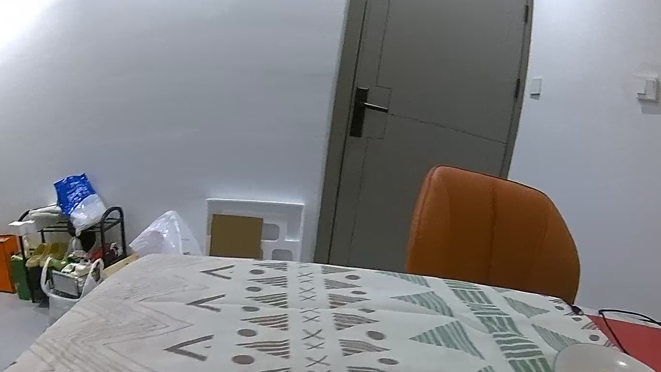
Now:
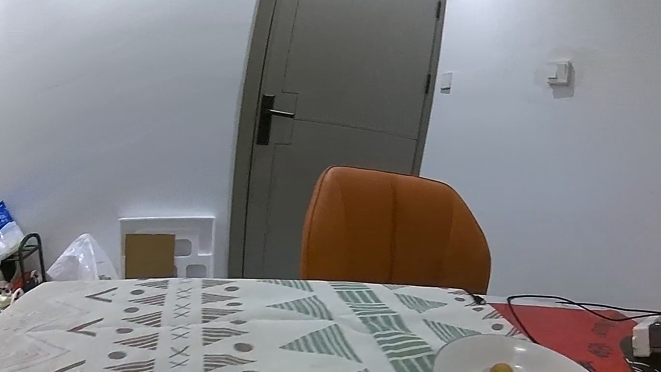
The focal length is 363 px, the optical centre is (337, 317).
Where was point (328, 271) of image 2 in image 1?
[431, 269]
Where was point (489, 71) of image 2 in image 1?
[579, 81]
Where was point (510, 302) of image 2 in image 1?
[602, 315]
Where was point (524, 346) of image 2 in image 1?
[624, 359]
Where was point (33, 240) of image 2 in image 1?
[116, 214]
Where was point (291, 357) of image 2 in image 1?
[422, 349]
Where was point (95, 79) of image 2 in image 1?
[184, 60]
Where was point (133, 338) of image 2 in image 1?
[261, 317]
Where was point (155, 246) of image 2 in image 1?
[242, 228]
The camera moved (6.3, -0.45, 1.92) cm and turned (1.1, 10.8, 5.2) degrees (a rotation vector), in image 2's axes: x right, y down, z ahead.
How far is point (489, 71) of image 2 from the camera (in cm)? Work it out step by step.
In image 1: (579, 81)
Lens distortion: too large to triangulate
Depth by eye: about 110.0 cm
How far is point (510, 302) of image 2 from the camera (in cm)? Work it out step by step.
In image 1: (602, 315)
Lens distortion: too large to triangulate
Depth by eye: about 59.6 cm
